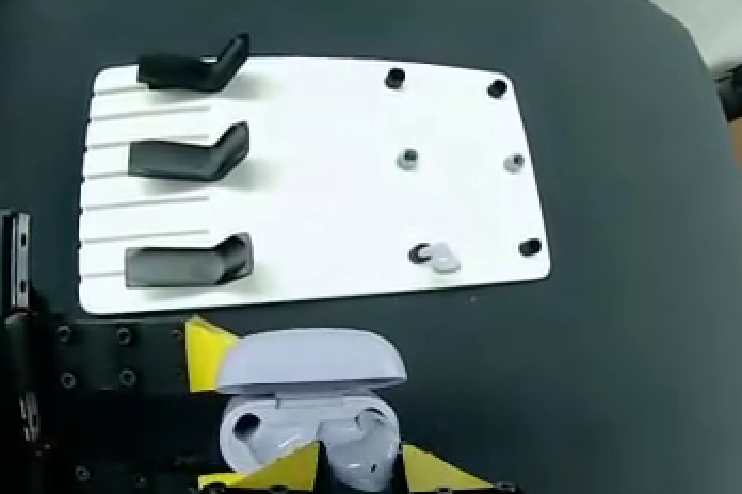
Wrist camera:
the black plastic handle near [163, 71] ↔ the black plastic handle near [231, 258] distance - 123 millimetres.
